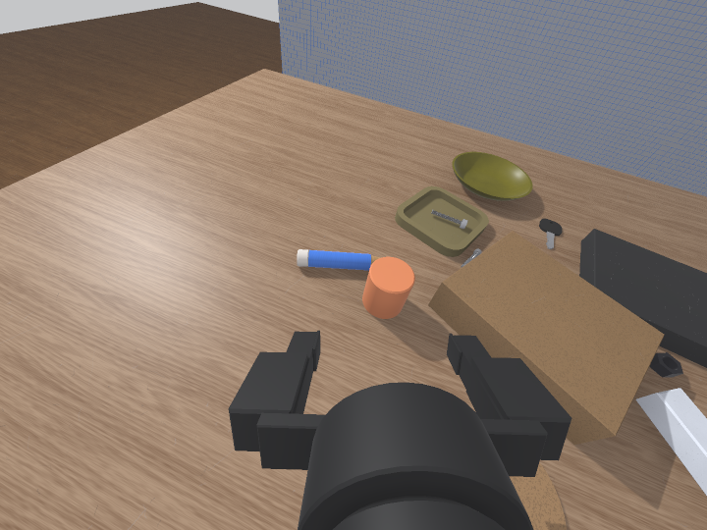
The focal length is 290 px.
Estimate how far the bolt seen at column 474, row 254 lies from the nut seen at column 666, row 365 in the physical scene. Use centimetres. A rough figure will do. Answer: Around 19 cm.
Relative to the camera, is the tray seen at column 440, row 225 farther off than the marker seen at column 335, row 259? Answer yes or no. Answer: yes
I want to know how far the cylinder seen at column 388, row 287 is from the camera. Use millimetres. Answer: About 234 mm from the camera.
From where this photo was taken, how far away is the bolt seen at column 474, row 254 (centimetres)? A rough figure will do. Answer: 32 cm.
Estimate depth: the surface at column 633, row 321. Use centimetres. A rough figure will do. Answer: Roughly 25 cm from the viewpoint.
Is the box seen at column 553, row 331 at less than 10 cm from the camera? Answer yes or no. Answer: no
